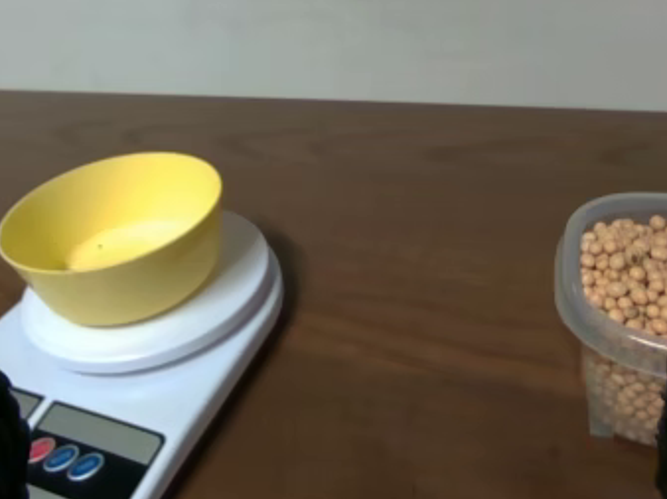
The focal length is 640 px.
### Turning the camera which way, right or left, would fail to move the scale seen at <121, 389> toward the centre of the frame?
Right.

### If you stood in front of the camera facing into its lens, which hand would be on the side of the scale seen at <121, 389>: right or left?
Right.

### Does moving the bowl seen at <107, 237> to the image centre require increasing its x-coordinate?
Yes.

